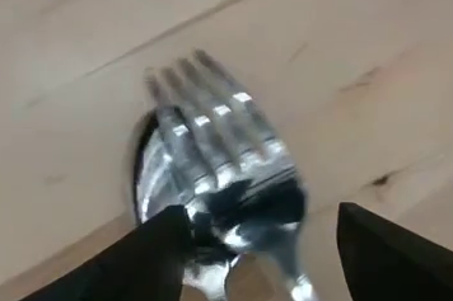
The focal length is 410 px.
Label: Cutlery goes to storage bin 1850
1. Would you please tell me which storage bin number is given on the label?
Bin 1850
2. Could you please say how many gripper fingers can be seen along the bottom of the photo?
Two gripper fingers can be seen.
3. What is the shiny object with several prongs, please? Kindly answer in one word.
Fork
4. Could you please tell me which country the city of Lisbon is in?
Lisbon is in Portugal.
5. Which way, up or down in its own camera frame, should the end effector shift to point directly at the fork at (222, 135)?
In the gripper's camera frame, the direction toward the fork at (222, 135) is up.
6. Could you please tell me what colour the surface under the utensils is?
The surface is a light tan colour.
